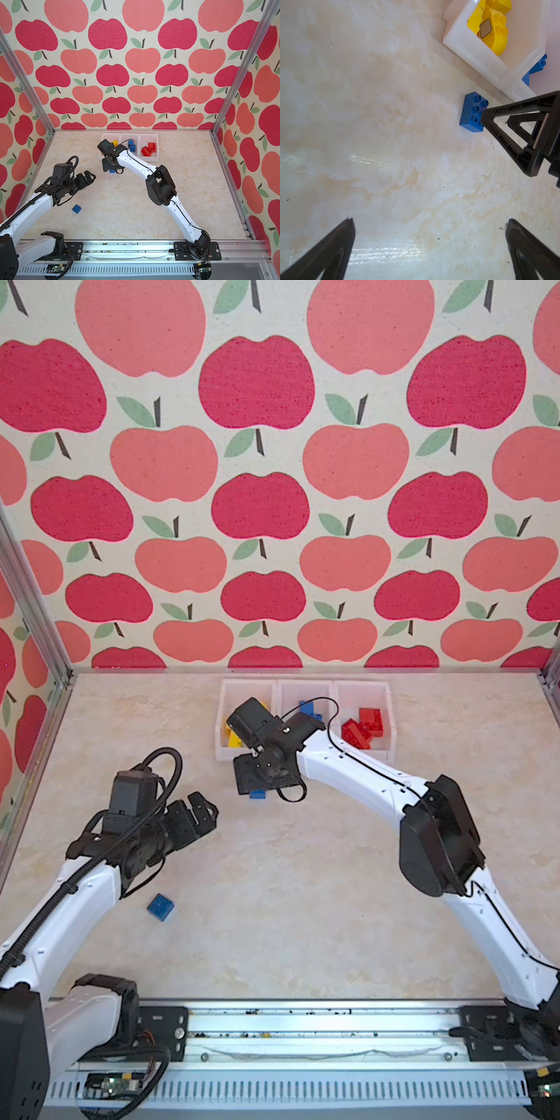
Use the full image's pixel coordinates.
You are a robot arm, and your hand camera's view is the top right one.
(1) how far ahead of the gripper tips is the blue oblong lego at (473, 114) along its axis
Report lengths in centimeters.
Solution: 15.3 cm
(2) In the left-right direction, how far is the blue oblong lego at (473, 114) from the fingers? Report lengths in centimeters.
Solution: Right: 6.5 cm
